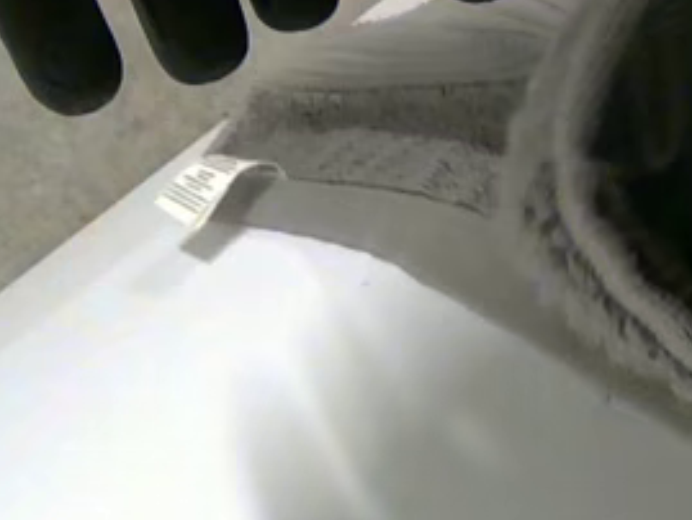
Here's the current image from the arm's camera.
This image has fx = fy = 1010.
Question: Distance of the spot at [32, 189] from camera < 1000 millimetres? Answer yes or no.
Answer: Yes

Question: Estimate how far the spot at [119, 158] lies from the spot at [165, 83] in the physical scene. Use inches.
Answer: roughly 2.1 inches

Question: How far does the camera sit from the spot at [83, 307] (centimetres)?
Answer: 47.0 centimetres, roughly.

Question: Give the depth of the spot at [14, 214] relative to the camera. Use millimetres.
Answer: It's roughly 620 millimetres from the lens.

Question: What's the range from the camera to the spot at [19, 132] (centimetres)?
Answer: 60.8 centimetres or so.

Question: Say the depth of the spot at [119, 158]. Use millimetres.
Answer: The depth is 625 millimetres.

